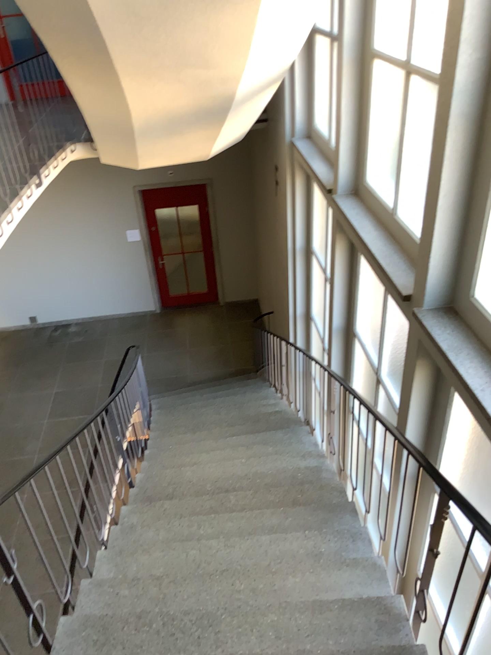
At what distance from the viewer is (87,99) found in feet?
12.8

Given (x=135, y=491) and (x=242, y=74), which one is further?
(x=135, y=491)

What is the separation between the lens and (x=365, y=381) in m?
4.32

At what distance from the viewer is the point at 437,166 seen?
2.31 meters

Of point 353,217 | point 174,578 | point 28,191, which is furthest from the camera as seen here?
point 28,191

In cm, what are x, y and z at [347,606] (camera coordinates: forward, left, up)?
(252, -48, -133)

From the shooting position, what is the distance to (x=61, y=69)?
3.37 metres

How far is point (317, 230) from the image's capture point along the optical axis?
4930 mm

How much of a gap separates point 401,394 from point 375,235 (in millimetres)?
1043

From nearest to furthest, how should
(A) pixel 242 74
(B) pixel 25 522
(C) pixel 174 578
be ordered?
(B) pixel 25 522
(C) pixel 174 578
(A) pixel 242 74

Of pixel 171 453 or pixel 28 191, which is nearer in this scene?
pixel 28 191

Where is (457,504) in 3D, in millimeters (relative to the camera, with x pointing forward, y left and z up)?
(1954, -770, -663)

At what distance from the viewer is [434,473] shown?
2.06m

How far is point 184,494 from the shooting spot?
3955 millimetres

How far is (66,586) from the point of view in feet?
8.52

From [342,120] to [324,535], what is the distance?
111 inches

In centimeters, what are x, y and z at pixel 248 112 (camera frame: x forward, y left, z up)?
(462, -3, 177)

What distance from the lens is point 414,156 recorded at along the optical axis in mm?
3029

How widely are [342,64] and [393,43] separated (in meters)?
0.65

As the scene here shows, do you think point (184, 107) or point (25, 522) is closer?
point (25, 522)

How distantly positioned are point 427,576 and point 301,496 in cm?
149

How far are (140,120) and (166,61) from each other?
1.11m

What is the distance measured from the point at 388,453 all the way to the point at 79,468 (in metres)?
1.78
